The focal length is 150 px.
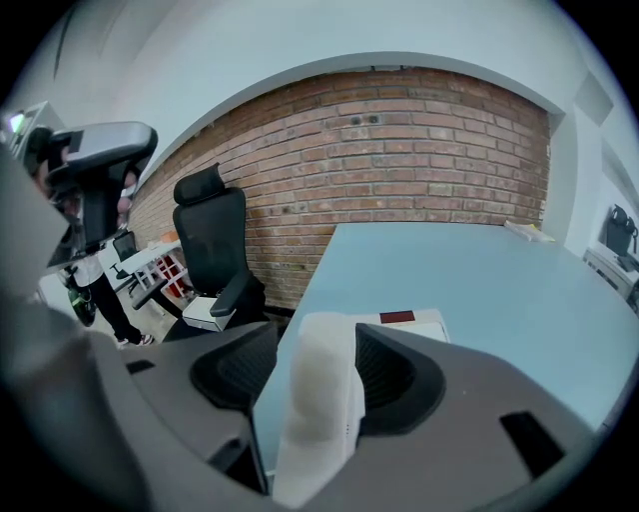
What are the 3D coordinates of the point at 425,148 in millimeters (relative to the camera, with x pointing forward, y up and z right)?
(464, 420, 433)

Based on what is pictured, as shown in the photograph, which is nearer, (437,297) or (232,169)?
(437,297)

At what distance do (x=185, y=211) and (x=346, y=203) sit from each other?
88.9cm

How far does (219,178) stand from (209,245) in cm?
35.2

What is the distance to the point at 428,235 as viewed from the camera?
497 mm

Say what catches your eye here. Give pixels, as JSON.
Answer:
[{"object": "white handset", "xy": [322, 400]}, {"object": "table", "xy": [469, 269]}]

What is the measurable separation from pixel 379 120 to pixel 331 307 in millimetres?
699

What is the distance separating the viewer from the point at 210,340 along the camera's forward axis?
4.9 centimetres

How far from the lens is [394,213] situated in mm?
626

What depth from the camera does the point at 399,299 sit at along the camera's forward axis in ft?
0.95

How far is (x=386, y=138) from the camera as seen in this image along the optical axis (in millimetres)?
494

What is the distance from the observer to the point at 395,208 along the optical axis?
61.5 cm

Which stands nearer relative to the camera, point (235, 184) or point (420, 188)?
point (420, 188)

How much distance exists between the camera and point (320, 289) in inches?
13.58

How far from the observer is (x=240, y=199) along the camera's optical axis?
0.66 metres

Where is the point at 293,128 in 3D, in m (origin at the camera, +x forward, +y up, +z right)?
(0.564, 0.558, -0.118)

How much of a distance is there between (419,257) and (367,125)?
1.791 feet

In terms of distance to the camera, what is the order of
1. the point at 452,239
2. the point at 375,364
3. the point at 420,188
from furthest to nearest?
the point at 420,188
the point at 452,239
the point at 375,364
